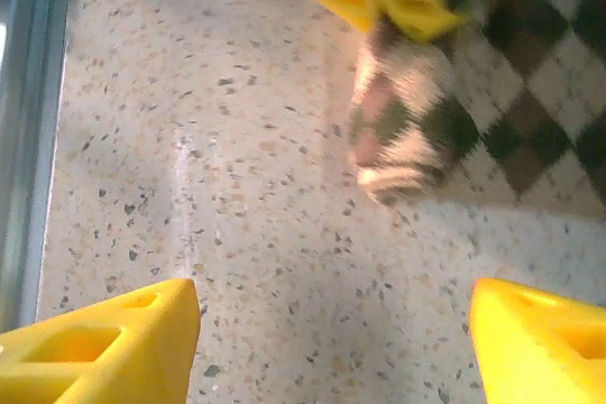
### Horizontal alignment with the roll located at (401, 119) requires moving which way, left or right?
Going by the photo, right.

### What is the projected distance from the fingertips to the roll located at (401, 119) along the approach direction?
It's 4.8 centimeters.

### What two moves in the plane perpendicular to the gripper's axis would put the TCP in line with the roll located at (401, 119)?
It's 1.9 centimeters to the right and 2.1 centimeters up in the gripper's frame.

